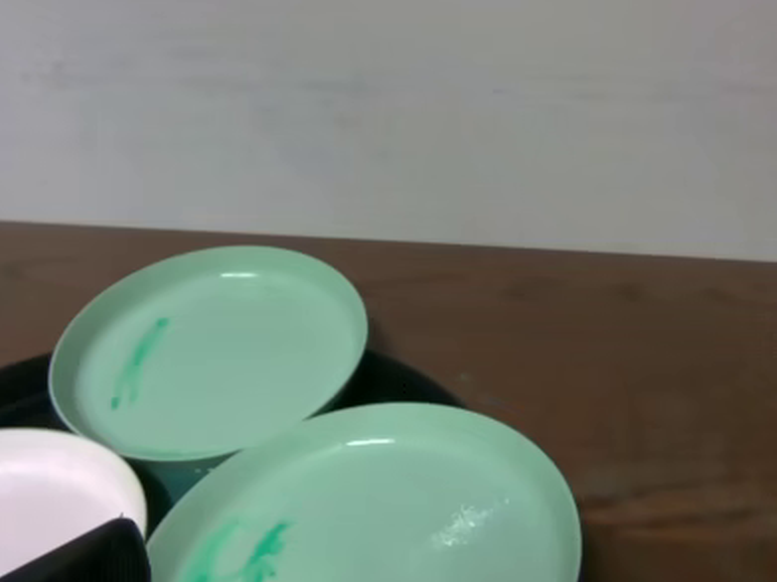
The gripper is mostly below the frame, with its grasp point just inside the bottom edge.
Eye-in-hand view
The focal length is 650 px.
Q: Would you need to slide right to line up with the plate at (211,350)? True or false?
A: false
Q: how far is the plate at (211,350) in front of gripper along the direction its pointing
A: 293 millimeters
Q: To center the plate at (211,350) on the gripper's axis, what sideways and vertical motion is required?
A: 156 millimeters left and 104 millimeters down
